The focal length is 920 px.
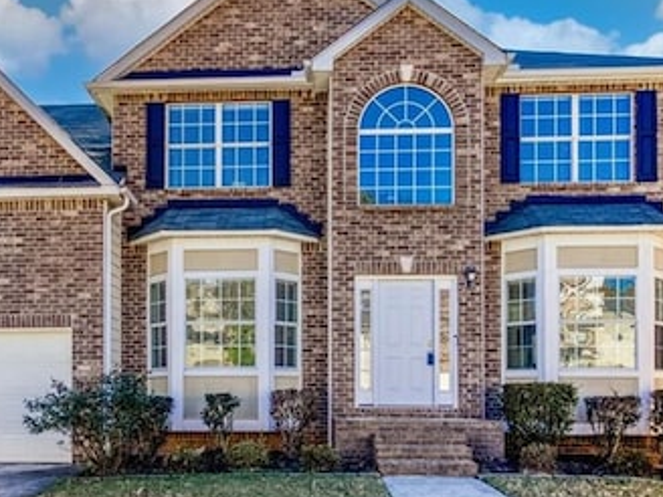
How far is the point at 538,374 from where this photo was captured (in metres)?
14.5

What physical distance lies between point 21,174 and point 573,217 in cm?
843

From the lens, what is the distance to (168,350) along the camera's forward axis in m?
13.9

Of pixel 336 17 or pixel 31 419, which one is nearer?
pixel 31 419

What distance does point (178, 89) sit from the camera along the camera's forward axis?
590 inches

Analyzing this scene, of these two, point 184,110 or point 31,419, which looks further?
point 184,110

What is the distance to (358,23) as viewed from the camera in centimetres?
1494

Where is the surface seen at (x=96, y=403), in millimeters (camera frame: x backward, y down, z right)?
(-12026, 2073, -3147)

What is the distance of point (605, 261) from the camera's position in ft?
47.6

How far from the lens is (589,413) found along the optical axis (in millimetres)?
13983

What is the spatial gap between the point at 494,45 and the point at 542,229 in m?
2.83

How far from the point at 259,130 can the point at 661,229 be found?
635 cm

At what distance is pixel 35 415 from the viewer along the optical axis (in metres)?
13.4

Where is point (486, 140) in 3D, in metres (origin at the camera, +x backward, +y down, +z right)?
(-15.34, -1.75, 2.46)

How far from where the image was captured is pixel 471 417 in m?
13.7

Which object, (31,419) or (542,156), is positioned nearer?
(31,419)

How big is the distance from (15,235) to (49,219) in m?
0.57

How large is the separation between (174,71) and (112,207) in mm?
2801

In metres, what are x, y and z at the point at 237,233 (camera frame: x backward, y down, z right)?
(-13.79, -0.23, -1.42)

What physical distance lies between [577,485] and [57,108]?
490 inches

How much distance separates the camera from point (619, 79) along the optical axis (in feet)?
50.5
